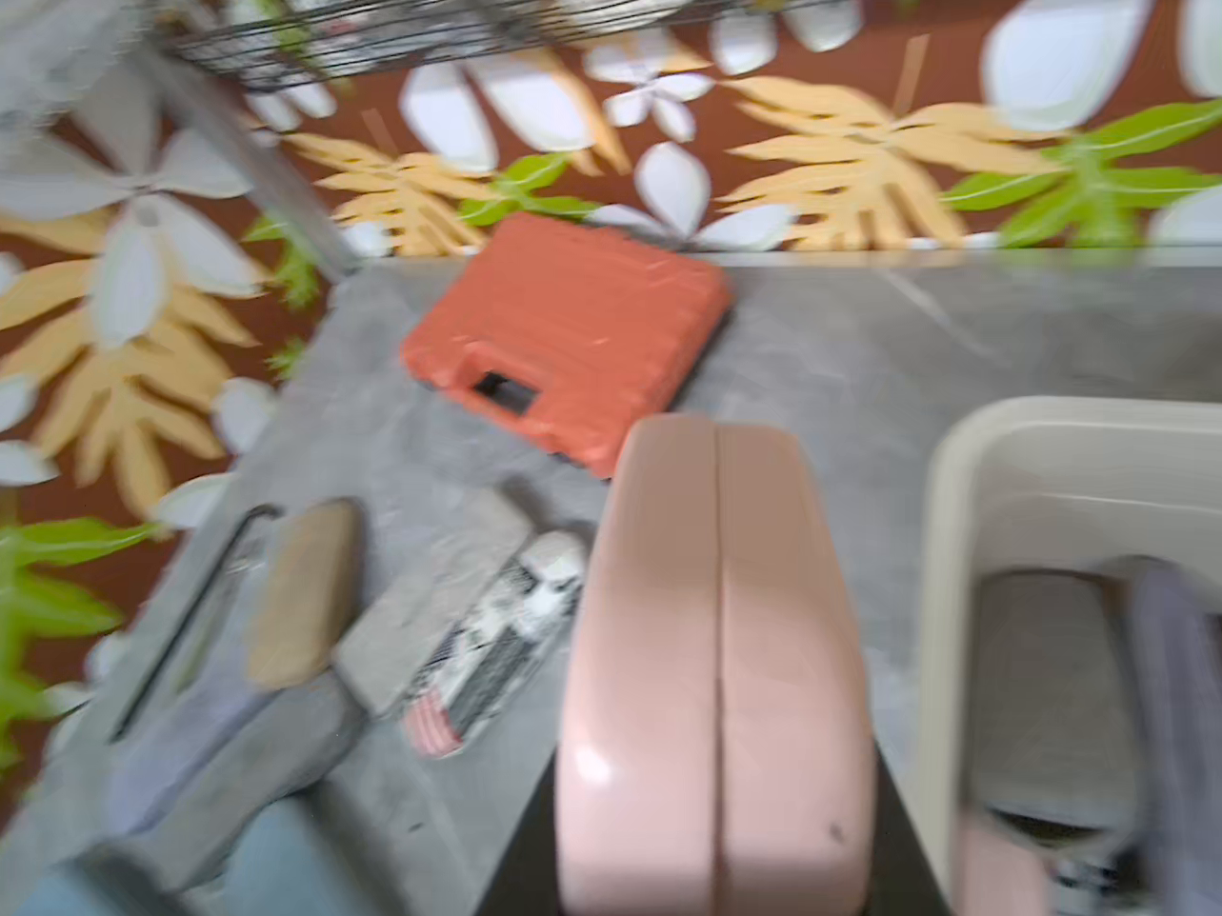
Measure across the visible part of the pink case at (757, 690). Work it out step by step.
True span ≈ 2.9 cm
Endpoints: (566, 690), (867, 690)
Span in pixels = 867 - 566 = 301 px
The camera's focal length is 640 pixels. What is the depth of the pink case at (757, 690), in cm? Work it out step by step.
Depth = focal length · true span / span in pixels = 640 · 2.9 / 301 = 6.2 cm
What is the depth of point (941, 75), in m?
0.448
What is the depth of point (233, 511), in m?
0.630
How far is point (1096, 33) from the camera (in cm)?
39.9
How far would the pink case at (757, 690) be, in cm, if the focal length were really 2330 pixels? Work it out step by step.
Depth = focal length · true span / span in pixels = 2330 · 2.9 / 301 = 22.4 cm
